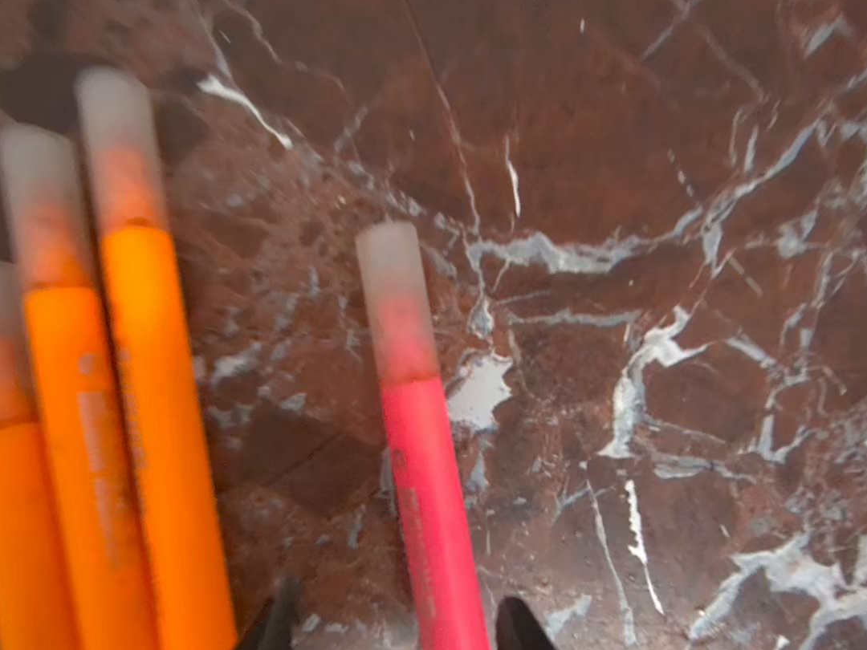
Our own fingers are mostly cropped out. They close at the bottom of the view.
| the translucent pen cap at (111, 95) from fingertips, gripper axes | Left by 2.5 inches, up by 3.0 inches, forward by 2.9 inches |
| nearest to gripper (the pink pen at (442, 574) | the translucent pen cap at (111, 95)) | The pink pen |
